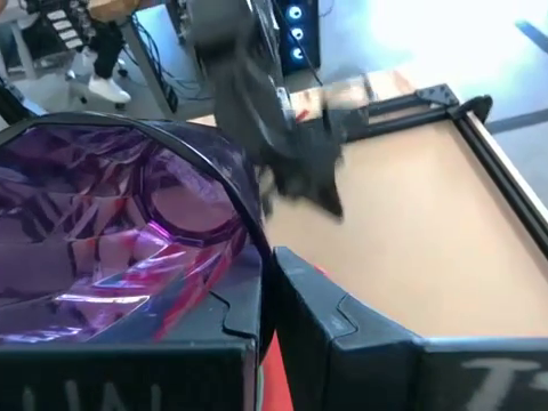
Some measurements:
### Is the spot at (185, 186) in excess of 33 centimeters from the lens? Write 1 for yes and 0 for no.
0

### is the spot at (381, 135) behind the spot at (101, 274) depth-wise
Write 1 for yes and 0 for no.
1

### How far away does the spot at (499, 243) sit from the point where this was shot in cm? Just the number.
60.2

### From where this photo was taken, how far away is the spot at (18, 230) in cm? Just the number.
12.7

### How far into the scene is the spot at (277, 249), counting from the camera in cm? Just the number.
10.4

### Guess how far the spot at (425, 272) is from the lens. [cm] Just the number.
59.4

